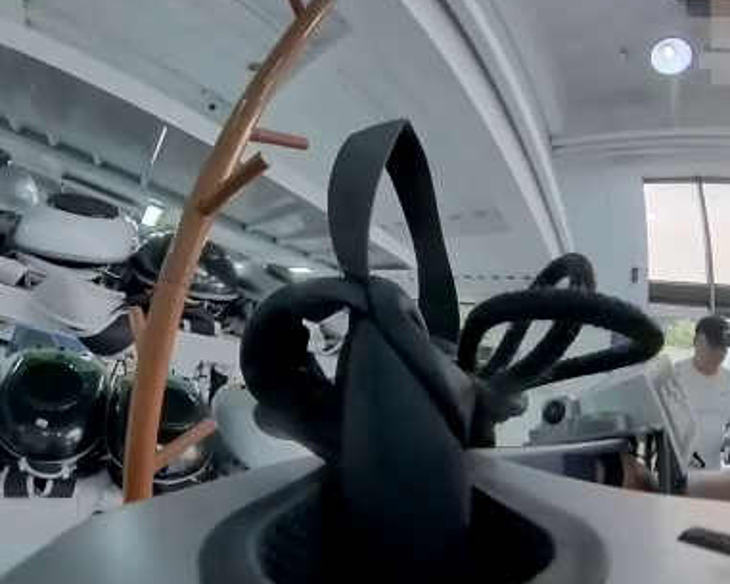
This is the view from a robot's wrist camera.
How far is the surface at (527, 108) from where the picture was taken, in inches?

about 58.1 in

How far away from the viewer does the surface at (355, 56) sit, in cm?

about 118.4 cm

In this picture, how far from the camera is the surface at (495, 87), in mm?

about 1320 mm

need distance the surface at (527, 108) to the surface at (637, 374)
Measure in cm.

about 199.3 cm

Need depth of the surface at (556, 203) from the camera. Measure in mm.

about 2154 mm

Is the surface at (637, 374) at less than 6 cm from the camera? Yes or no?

no

